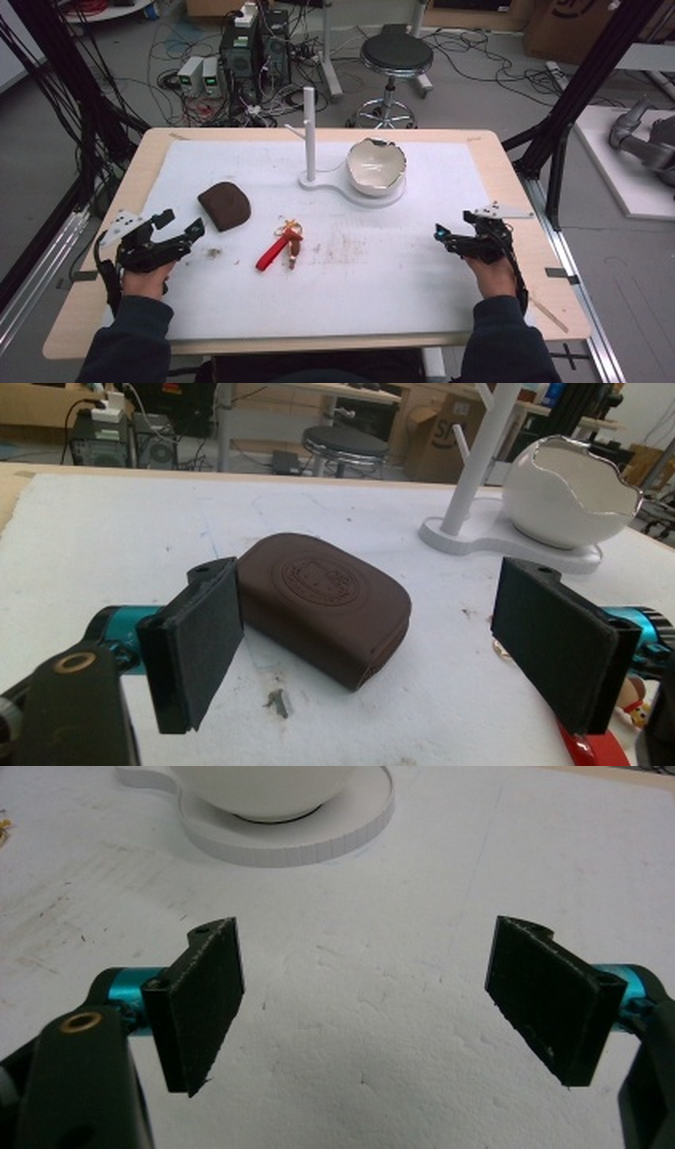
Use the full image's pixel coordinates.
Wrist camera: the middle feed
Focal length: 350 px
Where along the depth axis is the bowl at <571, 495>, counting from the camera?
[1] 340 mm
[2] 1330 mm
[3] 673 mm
[1] 340 mm
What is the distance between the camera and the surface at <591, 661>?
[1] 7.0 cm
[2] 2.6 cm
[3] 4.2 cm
[1] 7.0 cm
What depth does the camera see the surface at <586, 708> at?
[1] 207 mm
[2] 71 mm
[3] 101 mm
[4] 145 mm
[2] 71 mm
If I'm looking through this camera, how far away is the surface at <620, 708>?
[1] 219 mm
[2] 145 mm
[1] 219 mm
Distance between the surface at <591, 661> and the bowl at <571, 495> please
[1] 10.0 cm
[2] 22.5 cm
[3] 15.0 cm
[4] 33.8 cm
[4] 33.8 cm
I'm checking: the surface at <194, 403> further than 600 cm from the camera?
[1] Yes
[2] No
[2] No
